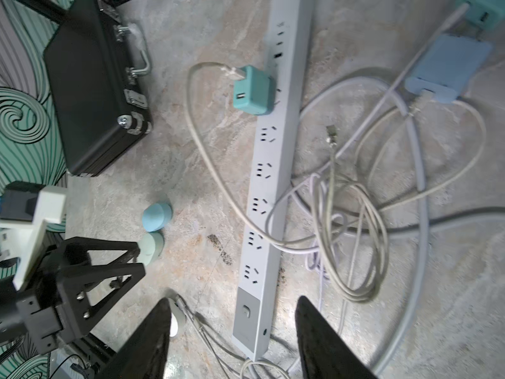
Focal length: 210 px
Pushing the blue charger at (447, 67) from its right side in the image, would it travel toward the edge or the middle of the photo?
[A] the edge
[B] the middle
B
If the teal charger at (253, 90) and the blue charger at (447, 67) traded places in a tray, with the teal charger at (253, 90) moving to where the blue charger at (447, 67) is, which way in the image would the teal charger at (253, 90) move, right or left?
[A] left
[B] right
B
